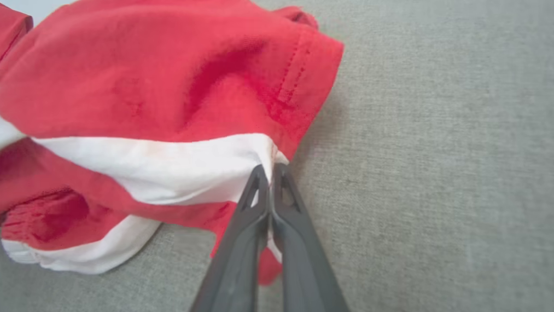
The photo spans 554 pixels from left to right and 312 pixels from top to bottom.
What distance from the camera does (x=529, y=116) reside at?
116 mm

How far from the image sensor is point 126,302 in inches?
4.64

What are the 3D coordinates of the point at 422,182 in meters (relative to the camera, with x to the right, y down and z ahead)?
(0.062, 0.011, 0.113)

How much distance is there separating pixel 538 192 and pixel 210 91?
0.452 ft

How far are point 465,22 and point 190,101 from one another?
17.9cm

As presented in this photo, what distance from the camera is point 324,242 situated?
0.108 meters

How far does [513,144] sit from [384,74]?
7.4 cm

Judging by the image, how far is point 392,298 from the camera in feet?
0.296

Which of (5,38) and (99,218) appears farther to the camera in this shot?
(5,38)

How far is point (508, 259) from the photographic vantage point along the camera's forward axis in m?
0.088

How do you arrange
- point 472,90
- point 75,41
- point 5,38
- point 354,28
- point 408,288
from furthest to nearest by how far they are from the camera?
point 5,38 > point 354,28 > point 472,90 > point 75,41 > point 408,288

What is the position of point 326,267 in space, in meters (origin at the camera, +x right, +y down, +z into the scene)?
(0.012, 0.027, 0.063)

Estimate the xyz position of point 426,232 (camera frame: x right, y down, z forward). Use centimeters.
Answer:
(5.8, 2.9, 10.0)

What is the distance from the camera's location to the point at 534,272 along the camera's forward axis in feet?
0.272

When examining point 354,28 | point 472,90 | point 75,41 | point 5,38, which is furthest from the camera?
point 5,38

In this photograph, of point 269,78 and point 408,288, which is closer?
point 408,288

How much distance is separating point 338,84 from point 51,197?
0.547 feet

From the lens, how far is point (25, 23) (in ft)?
1.060

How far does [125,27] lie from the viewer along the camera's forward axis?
0.367 feet

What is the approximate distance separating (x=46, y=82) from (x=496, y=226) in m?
0.192

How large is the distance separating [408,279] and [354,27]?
0.574 ft

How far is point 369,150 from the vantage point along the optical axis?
129mm

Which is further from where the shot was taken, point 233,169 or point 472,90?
point 472,90
